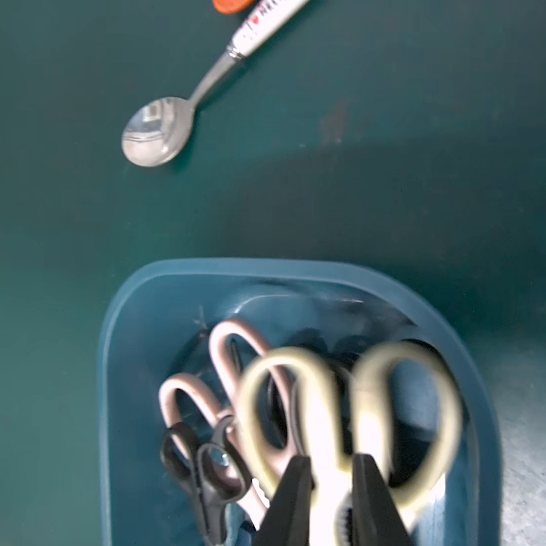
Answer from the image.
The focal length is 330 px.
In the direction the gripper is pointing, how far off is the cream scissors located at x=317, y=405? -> Roughly 3.7 centimetres
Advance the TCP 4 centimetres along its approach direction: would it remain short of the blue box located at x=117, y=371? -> Yes
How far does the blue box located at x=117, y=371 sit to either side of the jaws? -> Left 9.0 centimetres
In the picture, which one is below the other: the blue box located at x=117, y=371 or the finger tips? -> The finger tips
